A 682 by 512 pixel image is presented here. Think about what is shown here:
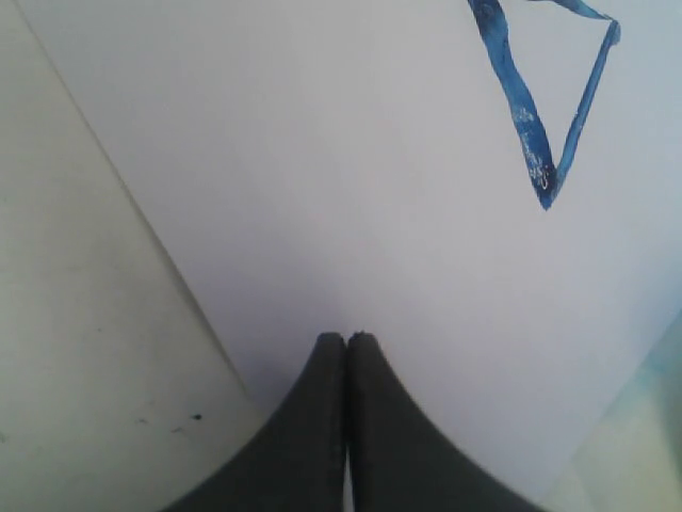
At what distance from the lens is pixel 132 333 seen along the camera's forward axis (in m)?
0.114

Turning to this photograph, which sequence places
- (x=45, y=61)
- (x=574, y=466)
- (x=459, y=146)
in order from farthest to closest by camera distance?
(x=459, y=146) > (x=574, y=466) > (x=45, y=61)

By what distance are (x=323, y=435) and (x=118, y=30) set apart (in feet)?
0.377

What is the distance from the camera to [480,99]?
0.191 meters

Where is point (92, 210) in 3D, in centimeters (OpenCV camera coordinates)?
(-5.6, -0.5, 11.9)

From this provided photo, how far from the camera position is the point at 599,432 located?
163mm

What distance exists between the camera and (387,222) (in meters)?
0.154

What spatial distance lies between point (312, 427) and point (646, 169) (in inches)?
7.90

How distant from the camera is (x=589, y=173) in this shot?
8.02 inches

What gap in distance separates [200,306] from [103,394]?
0.086ft

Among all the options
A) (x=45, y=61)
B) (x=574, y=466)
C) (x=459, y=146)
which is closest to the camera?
(x=45, y=61)

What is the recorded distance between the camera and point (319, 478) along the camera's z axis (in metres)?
0.065

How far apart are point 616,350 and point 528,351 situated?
39 millimetres

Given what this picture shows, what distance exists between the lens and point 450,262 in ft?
0.523

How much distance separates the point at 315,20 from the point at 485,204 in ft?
0.265

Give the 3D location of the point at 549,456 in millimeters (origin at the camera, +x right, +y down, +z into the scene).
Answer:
(60, 64, 152)

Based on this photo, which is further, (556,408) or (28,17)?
(556,408)

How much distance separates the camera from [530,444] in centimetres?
15.0

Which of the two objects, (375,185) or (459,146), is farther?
(459,146)

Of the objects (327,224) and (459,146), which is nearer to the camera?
(327,224)

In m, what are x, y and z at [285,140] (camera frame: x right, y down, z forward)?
(-0.015, -0.026, 0.148)

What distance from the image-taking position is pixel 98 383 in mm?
109

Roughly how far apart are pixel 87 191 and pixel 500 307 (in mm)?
119
